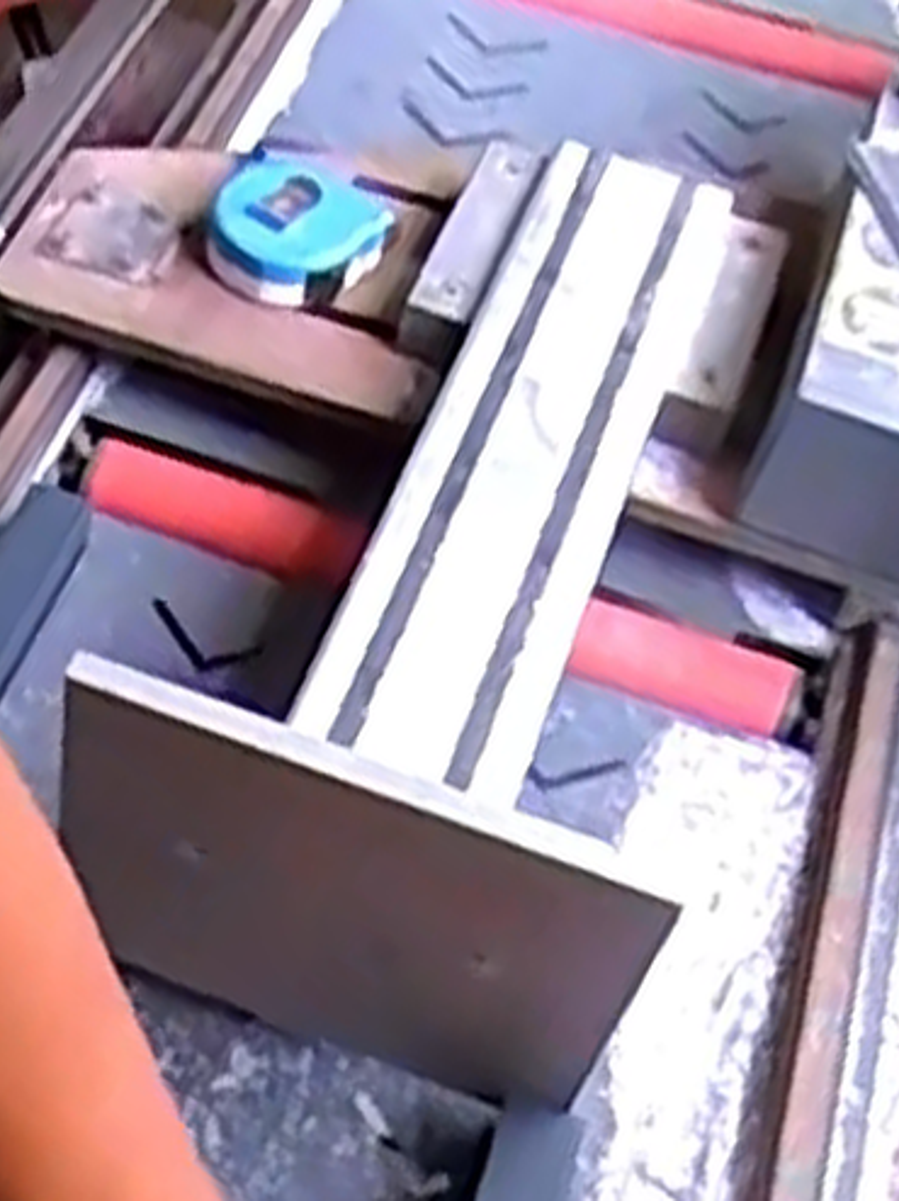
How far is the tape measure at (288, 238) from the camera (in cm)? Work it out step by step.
Edges: (205, 225), (394, 225)
True size: about 8.4 cm
Size in pixels = 394 - 205 = 189 px
Focal length: about 1900 px
Distance = focal length * true size / size in pixels = 1900 * 8.4 / 189 = 84.4 cm
